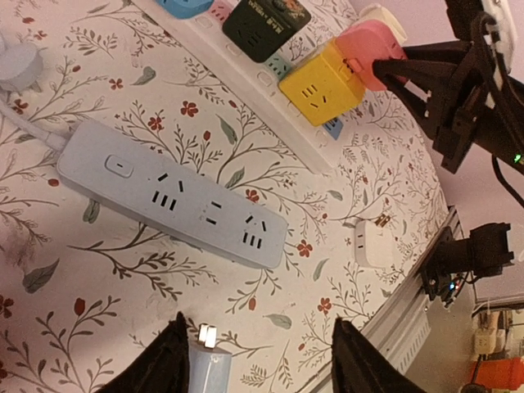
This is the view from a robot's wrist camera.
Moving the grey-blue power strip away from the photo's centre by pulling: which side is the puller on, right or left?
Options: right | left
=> left
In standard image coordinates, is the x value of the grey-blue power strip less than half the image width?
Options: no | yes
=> yes
